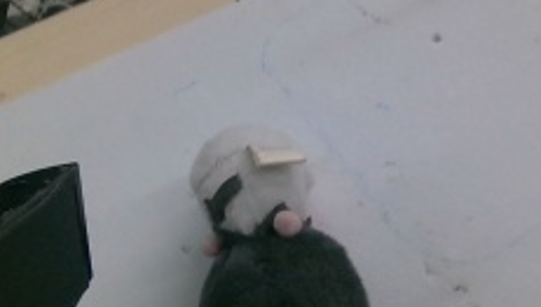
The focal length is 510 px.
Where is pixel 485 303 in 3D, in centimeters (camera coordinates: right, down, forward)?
(9.0, 6.3, 20.9)

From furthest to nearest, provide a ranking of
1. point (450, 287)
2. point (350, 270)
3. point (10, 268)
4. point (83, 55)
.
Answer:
point (83, 55) → point (450, 287) → point (350, 270) → point (10, 268)

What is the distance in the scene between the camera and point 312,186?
0.25 metres

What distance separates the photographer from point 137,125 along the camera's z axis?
27.5cm

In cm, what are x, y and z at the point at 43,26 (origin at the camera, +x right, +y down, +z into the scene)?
(-15.6, -8.7, 35.3)

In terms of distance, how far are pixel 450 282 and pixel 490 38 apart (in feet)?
0.48

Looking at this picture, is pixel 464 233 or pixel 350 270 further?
pixel 464 233

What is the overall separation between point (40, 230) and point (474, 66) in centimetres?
25.5

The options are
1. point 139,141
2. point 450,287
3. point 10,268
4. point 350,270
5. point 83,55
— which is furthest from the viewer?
point 83,55

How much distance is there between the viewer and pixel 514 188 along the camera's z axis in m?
0.24

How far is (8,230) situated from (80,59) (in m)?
0.29

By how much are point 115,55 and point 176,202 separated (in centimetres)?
11.0

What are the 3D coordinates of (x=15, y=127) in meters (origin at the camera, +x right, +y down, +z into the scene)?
(-0.141, -0.014, 0.282)

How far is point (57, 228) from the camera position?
0.08 meters

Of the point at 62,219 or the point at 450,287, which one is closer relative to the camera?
the point at 62,219

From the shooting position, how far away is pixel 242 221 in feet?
0.60

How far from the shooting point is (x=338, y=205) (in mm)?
240

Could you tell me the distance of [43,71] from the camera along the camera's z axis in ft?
1.08

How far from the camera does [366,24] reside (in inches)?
11.79

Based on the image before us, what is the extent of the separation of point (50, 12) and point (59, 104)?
1.13m

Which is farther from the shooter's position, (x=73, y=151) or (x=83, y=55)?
(x=83, y=55)

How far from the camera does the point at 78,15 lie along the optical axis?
355 mm

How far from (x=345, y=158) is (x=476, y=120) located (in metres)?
0.07
